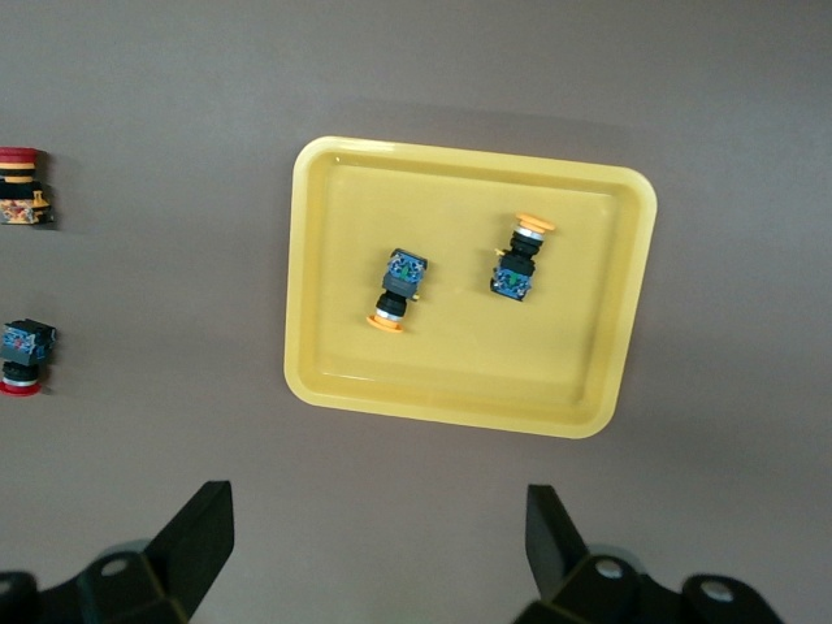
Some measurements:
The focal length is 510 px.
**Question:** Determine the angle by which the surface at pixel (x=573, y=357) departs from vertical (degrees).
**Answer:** 89

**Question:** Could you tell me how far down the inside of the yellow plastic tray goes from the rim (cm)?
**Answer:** 2.9

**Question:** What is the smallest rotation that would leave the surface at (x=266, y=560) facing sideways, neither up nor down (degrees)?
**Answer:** 90

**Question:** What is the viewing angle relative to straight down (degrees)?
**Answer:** 14

